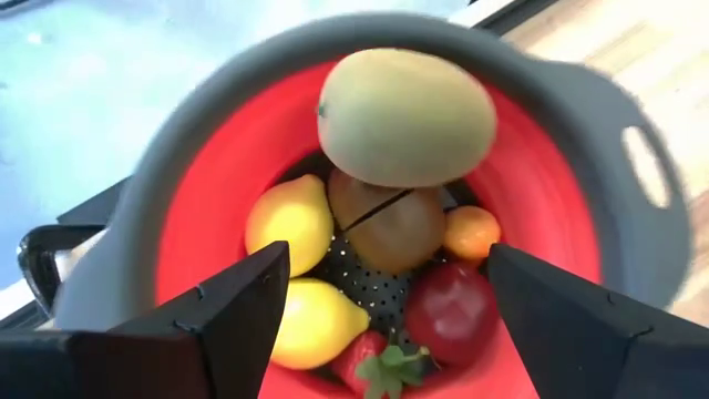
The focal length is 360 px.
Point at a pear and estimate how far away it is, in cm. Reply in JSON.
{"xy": [289, 216], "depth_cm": 16.7}
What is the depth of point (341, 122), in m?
0.130
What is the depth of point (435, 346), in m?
0.169
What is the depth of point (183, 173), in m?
0.139
